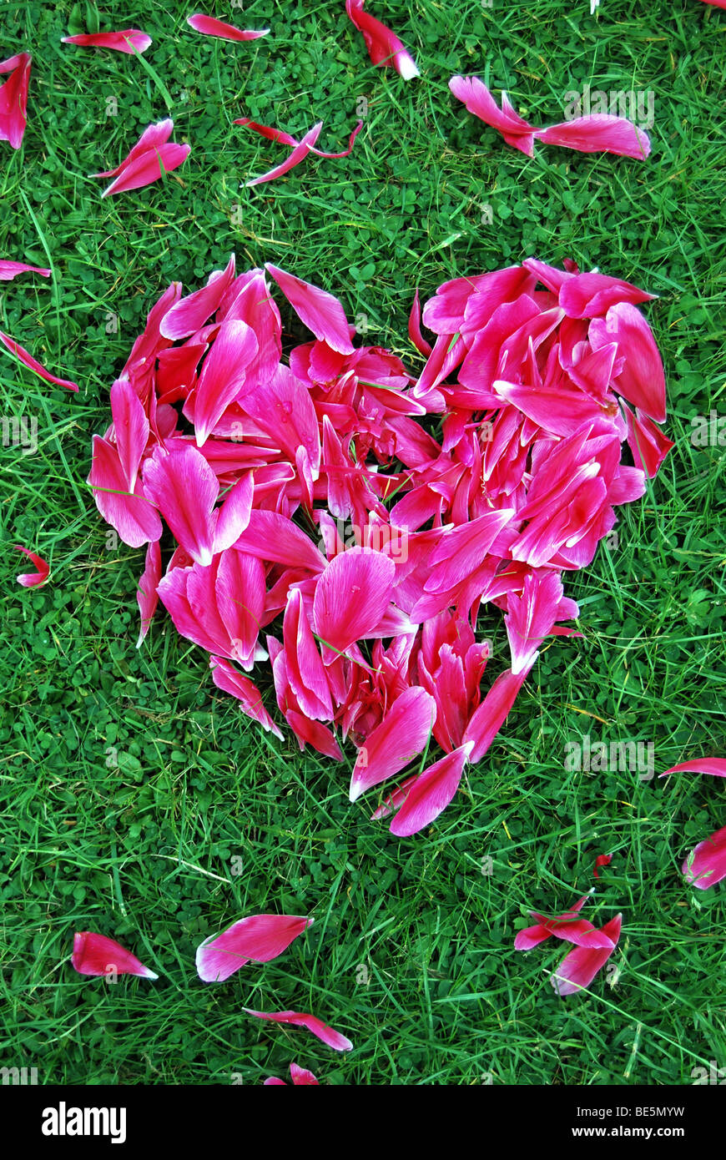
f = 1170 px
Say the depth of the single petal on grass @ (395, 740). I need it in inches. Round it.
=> 22 in.
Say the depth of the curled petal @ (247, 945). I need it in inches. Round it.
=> 22 in.
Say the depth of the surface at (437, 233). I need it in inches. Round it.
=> 23 in.
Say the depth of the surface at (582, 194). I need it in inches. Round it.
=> 24 in.
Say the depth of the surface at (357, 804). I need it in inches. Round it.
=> 23 in.
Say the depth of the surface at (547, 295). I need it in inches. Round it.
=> 23 in.
